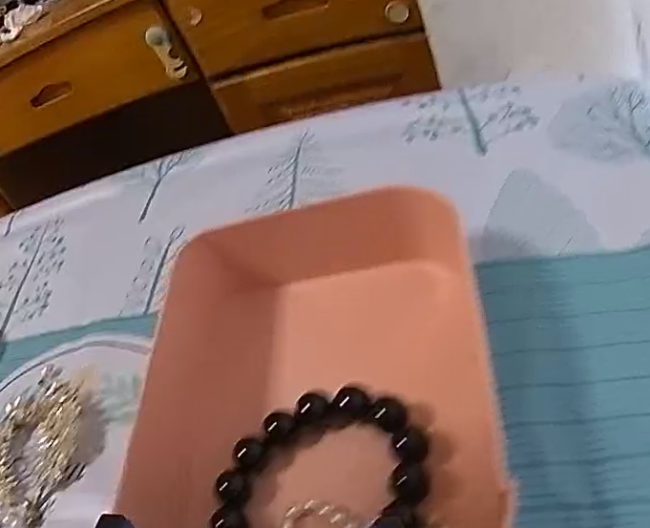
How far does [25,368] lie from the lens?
0.32 meters

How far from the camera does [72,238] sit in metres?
0.40

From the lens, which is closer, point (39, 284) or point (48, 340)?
point (48, 340)

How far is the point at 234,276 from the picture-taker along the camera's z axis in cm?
29.2

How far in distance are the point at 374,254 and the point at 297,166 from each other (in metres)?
0.12

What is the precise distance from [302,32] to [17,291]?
589mm

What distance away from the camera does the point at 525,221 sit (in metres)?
0.28

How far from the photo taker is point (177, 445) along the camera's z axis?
0.23m

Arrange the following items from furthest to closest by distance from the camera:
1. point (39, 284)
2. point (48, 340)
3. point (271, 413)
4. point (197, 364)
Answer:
point (39, 284), point (48, 340), point (197, 364), point (271, 413)

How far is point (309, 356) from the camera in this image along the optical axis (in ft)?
0.84

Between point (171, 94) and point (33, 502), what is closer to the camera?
point (33, 502)

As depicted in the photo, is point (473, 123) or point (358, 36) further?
point (358, 36)

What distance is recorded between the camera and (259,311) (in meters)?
0.28

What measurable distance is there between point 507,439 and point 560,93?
251 mm

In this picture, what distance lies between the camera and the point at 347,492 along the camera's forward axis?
0.663ft

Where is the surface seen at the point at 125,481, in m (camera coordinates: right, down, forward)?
(-0.075, 0.081, 0.203)

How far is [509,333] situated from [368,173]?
145 mm

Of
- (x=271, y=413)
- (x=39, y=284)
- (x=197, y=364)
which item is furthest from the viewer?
(x=39, y=284)

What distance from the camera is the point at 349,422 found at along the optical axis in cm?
22.3

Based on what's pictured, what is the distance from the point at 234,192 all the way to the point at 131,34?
0.60 meters

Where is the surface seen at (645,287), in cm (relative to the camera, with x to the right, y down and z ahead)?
(14.2, 0.4, 23.4)

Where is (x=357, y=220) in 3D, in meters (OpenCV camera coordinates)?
(0.015, -0.020, 0.268)

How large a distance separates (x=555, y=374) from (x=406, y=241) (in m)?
0.09
